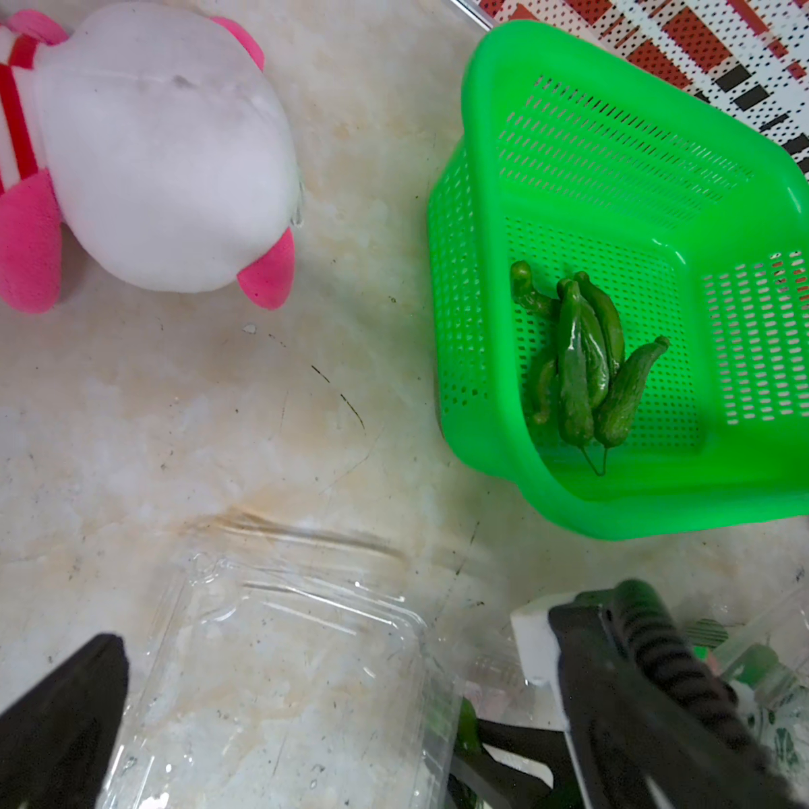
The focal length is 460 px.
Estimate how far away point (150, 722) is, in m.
0.208
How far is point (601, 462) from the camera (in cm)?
35.5
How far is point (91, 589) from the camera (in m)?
0.207
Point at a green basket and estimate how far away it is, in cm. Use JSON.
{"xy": [735, 315], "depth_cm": 41.8}
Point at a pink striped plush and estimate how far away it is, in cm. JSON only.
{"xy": [142, 153], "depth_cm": 17.3}
